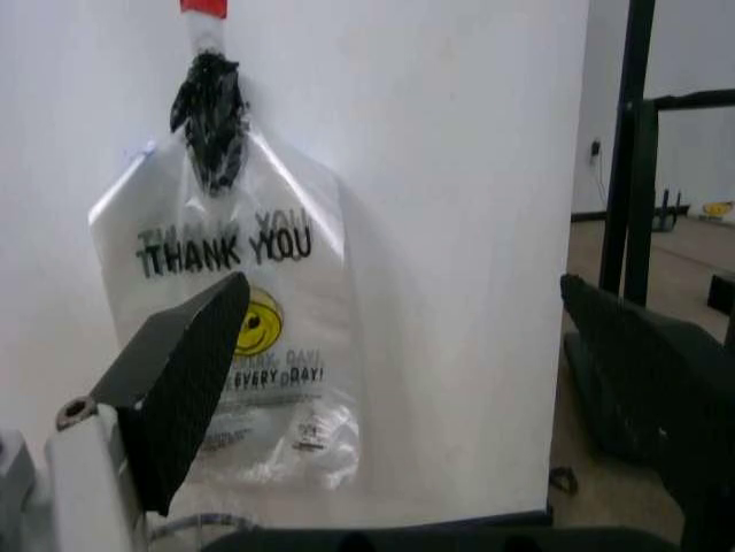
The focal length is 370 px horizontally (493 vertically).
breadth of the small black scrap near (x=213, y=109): 9.2 cm
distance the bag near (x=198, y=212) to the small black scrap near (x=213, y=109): 10.1 cm
